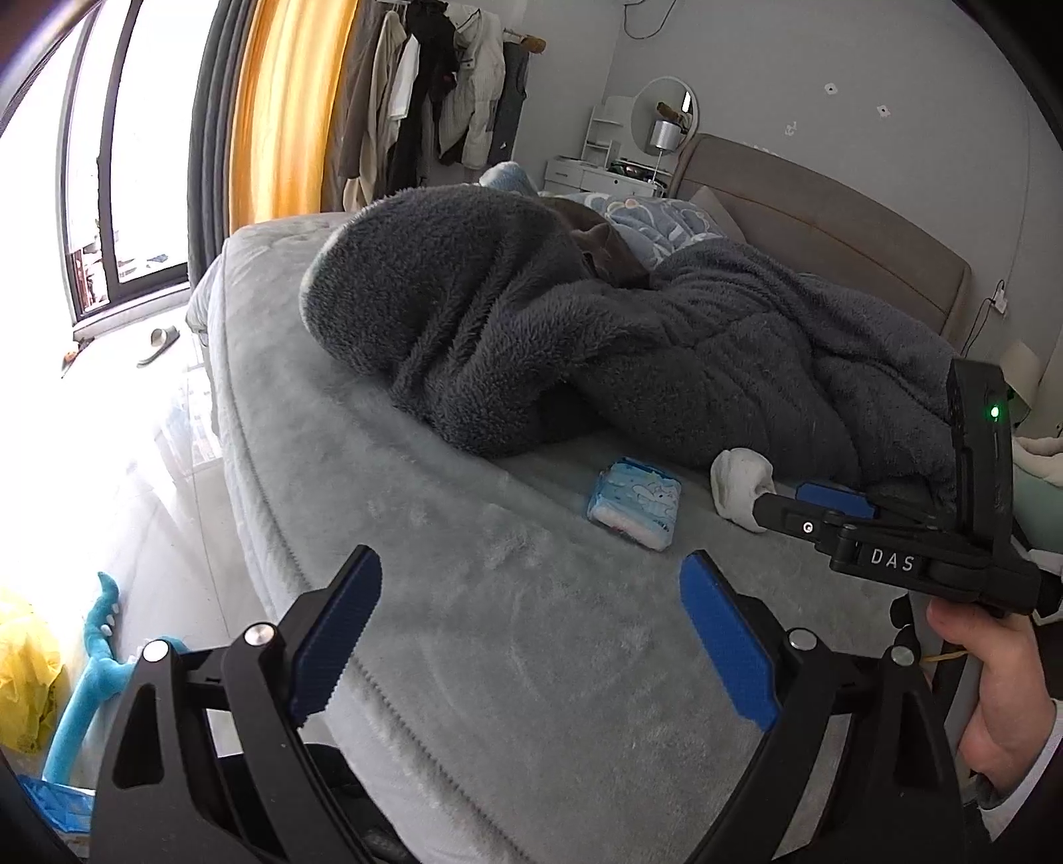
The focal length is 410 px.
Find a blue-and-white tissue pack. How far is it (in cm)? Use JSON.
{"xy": [636, 496], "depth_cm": 27.5}
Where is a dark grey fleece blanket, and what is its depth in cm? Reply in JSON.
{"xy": [463, 295], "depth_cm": 26.6}
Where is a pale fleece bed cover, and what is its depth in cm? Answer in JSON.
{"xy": [529, 700], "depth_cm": 16.1}
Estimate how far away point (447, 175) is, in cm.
176.7
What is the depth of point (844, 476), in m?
0.365
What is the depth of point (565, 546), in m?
0.237
